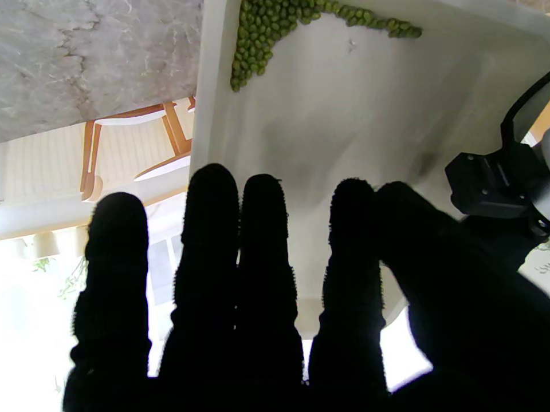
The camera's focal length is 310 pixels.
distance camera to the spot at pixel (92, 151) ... 53 centimetres
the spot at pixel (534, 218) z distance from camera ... 21 centimetres
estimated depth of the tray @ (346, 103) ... 22 centimetres
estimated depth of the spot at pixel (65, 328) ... 44 centimetres
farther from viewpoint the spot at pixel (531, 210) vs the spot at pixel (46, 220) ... the spot at pixel (46, 220)
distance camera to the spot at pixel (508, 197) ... 20 centimetres
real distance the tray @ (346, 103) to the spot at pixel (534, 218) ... 15 centimetres
